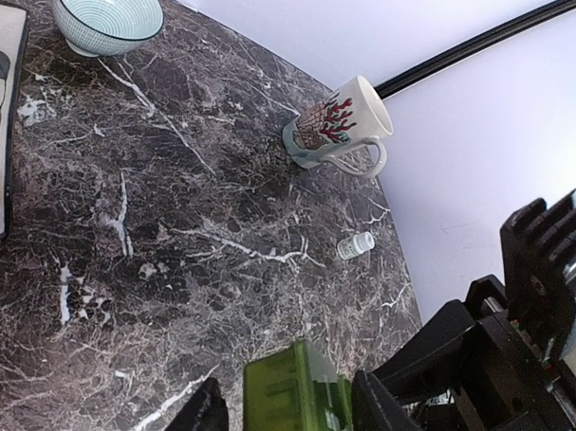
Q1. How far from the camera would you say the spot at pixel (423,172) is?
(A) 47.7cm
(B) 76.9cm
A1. B

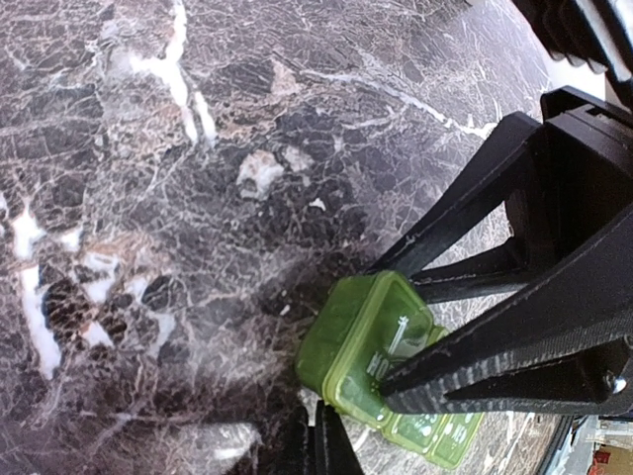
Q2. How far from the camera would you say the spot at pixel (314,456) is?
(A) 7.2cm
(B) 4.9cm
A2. A

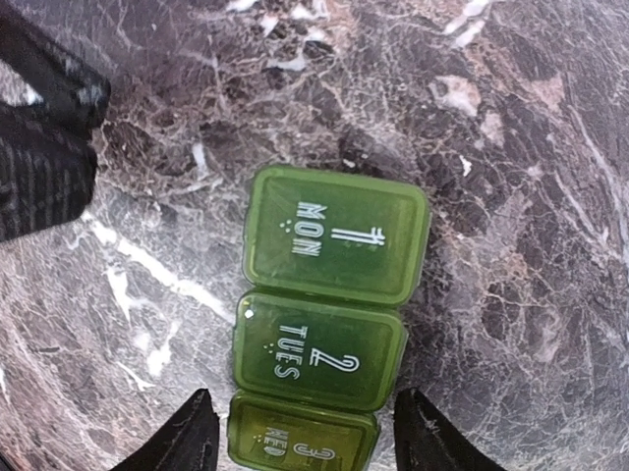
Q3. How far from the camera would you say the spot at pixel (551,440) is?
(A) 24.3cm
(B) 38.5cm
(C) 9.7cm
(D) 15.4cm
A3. C

